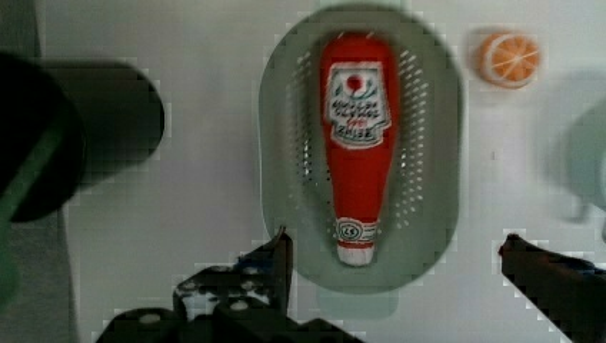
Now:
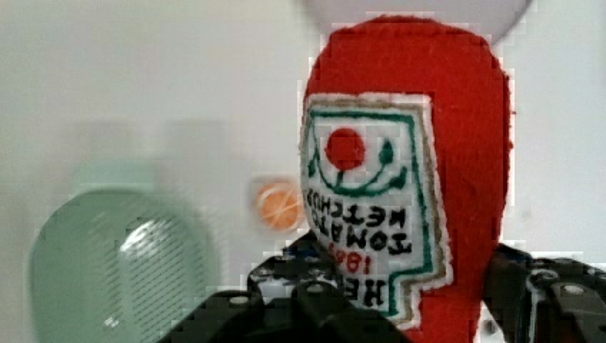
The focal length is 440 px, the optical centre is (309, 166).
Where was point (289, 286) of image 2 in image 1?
on the gripper
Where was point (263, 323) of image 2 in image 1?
on the gripper
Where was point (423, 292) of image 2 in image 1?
moved
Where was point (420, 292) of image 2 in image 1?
moved
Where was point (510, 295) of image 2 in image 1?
on the gripper
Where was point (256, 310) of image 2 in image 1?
on the gripper
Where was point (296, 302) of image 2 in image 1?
on the gripper
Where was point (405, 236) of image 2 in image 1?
moved
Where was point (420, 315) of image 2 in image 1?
moved
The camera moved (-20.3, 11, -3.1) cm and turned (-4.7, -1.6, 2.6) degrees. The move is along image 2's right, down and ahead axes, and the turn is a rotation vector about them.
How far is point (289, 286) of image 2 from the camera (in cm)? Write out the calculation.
Match in image 1: it moves with the camera, so can't triangulate
Depth ≈ 11.1 cm
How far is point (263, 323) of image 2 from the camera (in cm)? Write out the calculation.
Match in image 1: it moves with the camera, so can't triangulate
Depth ≈ 10.3 cm
